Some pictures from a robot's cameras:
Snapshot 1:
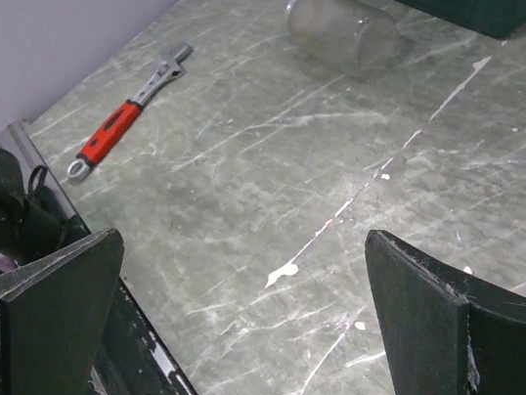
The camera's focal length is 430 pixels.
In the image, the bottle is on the right.
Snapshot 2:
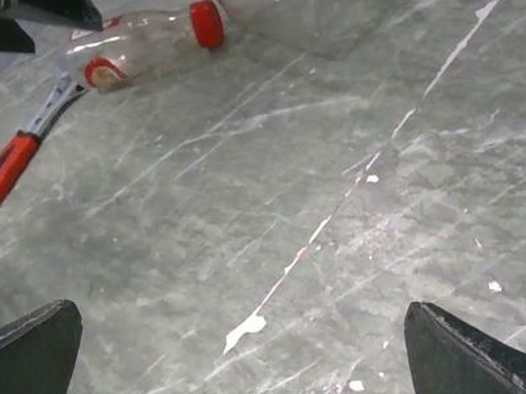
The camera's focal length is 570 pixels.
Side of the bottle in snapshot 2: left.
